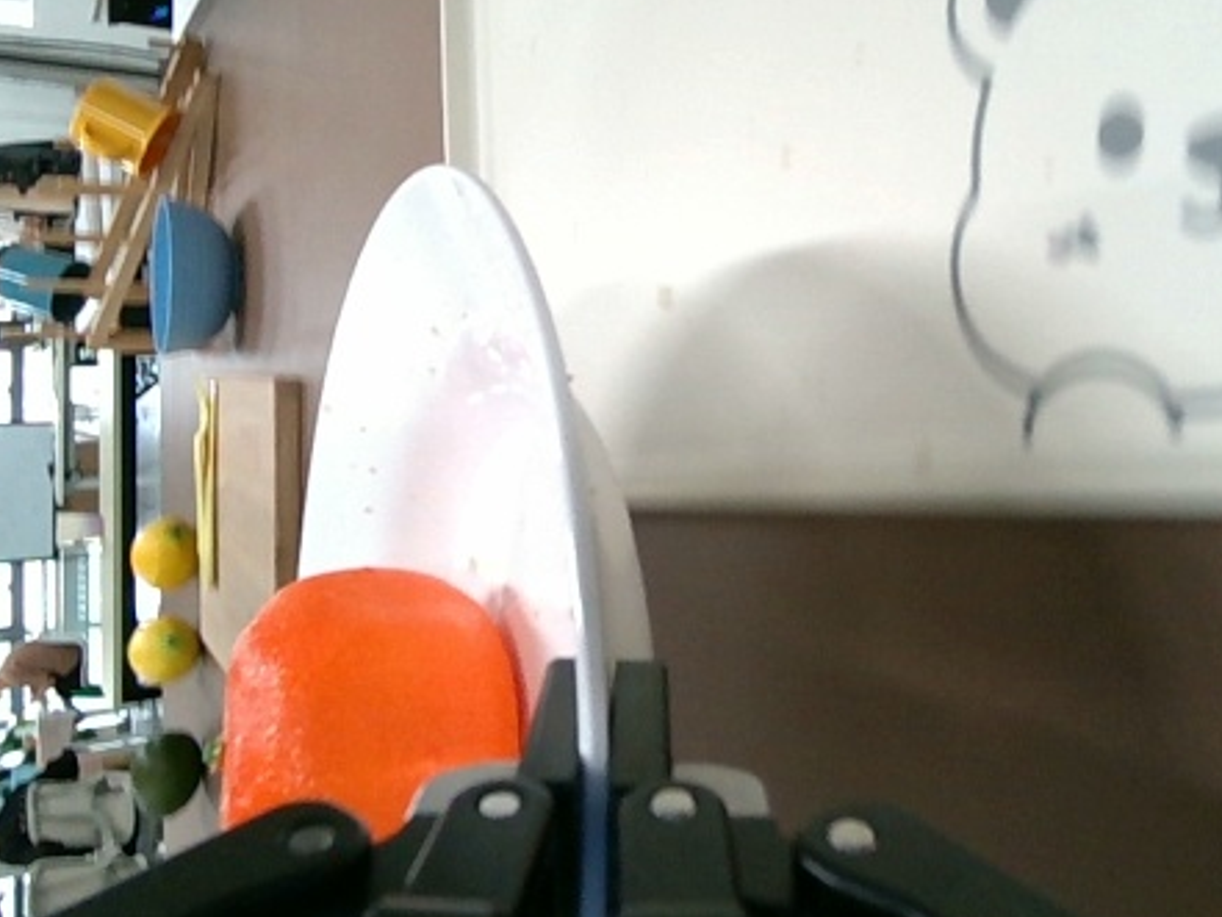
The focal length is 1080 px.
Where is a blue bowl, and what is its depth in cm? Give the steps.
Location: (195, 261)
Edges: (196, 209), (196, 347)
Apparent size = 347 − 209 = 138 px
True size ≈ 11.5 cm
Distance from the camera = focal length × true size / apparent size = 1080 × 11.5 / 138 = 90.0 cm
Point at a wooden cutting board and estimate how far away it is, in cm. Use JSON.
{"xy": [256, 483], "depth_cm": 74.2}
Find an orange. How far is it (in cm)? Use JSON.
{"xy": [375, 680], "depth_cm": 21.2}
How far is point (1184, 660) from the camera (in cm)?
17.0
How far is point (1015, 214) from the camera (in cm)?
19.7
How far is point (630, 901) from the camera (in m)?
0.098
